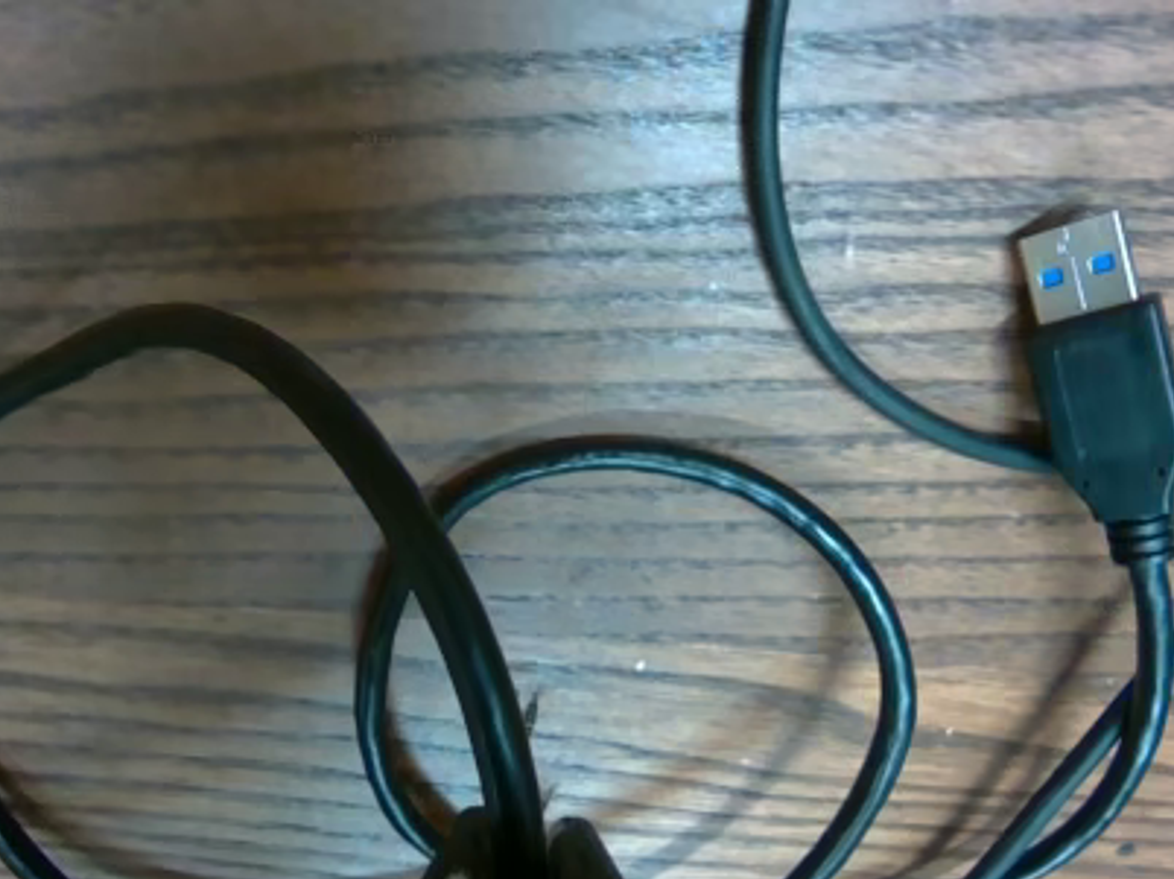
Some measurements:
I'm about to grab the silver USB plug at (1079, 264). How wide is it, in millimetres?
Around 13 millimeters across.
